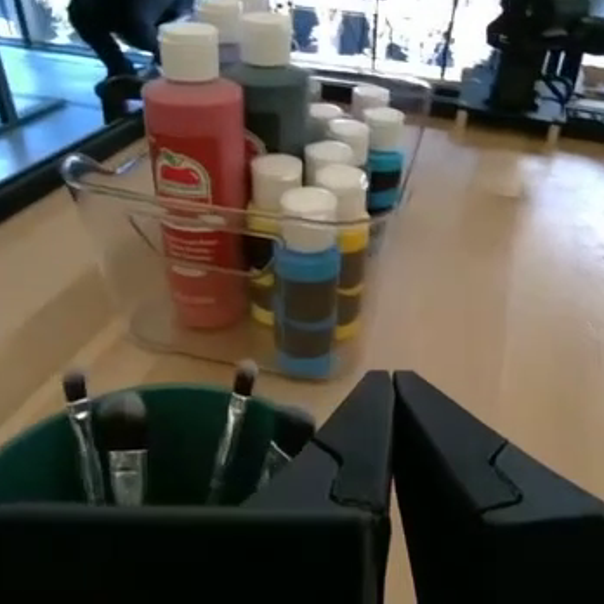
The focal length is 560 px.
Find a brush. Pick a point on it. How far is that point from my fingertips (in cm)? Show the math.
Where the fingertips would meet: at (387, 395), depth ~ 11.0 cm
Brush: at (124, 413), depth ~ 13.1 cm
Forward = object depth - fingertip depth = 13.1 - 11.0 = 2.1 cm
Right of the fingertips ~ -5.9 cm
Down from the fingertips ~ 0.8 cm
Total distance = sqrt(forward**2 + right**2 + down**2) = sqrt(2.1**2 + (-5.9)**2 + 0.8**2) = 6.3 cm
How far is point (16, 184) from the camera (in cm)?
44.8
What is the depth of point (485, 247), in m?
0.444
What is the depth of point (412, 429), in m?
0.083
